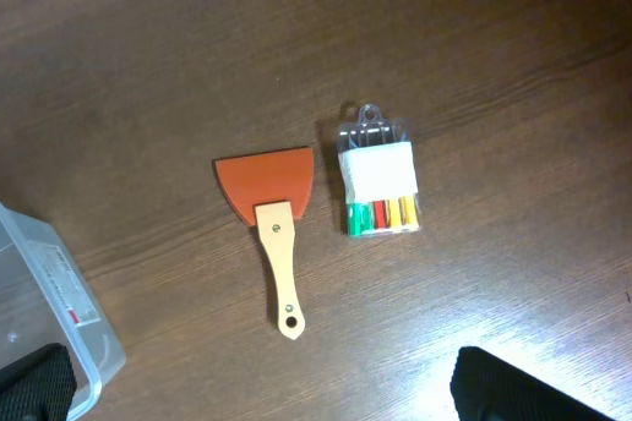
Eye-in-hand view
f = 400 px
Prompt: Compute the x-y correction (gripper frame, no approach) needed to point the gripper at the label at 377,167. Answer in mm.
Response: Right 109 mm, then down 38 mm

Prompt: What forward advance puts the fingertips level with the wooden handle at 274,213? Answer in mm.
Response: 278 mm

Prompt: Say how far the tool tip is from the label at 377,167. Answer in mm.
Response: 307 mm

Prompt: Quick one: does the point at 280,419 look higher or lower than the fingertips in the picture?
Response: Lower

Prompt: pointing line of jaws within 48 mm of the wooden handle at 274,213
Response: No

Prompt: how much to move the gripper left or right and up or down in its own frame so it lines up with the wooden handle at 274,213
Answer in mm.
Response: Right 14 mm, then down 83 mm

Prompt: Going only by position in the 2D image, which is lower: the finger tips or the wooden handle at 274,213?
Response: The finger tips

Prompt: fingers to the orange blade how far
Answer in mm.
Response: 309 mm

